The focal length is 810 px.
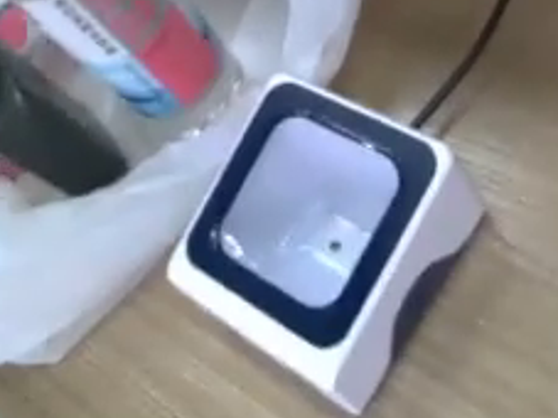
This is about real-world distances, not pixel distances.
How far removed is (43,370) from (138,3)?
195 millimetres

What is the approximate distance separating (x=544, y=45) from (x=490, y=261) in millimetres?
108

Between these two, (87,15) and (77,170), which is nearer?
(87,15)

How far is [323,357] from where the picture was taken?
0.307 meters

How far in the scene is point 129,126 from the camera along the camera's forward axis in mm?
453

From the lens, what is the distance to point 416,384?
13.56 inches

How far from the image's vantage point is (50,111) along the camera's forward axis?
0.396 m

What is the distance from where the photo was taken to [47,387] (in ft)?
1.337

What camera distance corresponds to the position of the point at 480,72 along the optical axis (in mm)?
387

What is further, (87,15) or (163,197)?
(163,197)

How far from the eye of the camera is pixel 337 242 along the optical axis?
316mm

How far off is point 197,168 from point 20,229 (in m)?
0.086

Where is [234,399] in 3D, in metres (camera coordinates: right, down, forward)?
(-0.020, 0.086, 0.370)

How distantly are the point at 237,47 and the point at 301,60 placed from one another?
0.068m

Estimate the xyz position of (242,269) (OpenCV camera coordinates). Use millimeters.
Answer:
(-15, 24, 331)

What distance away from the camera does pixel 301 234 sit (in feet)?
1.058

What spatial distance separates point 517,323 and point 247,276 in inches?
4.44

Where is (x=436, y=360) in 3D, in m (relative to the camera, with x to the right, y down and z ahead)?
(0.066, 0.063, 0.346)

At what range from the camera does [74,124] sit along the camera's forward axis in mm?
412

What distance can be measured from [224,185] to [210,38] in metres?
0.090
